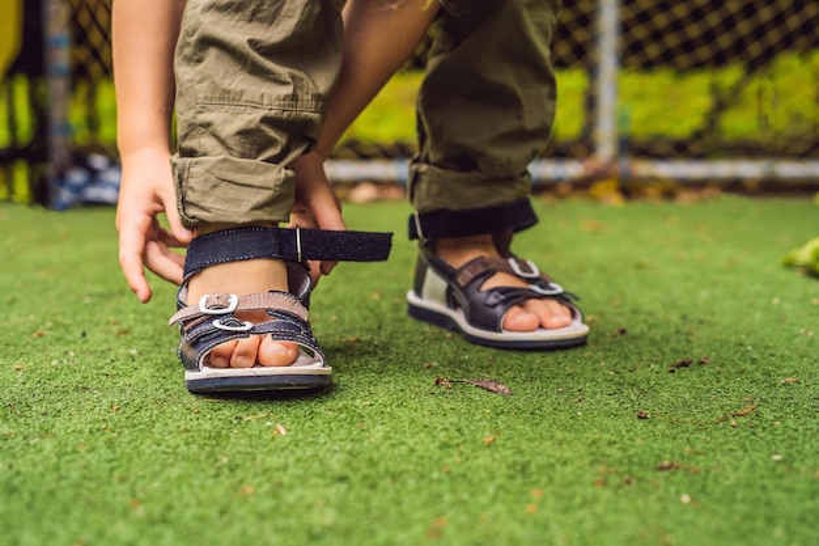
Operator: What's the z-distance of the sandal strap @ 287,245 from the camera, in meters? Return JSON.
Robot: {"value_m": 0.702}
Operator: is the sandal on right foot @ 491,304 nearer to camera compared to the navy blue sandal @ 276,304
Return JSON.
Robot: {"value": false}
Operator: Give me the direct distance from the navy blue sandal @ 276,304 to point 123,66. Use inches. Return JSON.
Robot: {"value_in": 6.2}
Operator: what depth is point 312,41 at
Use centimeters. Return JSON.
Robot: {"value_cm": 69.5}
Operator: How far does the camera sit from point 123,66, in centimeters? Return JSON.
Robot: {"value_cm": 72.3}
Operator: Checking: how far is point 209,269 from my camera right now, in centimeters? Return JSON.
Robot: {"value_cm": 69.4}
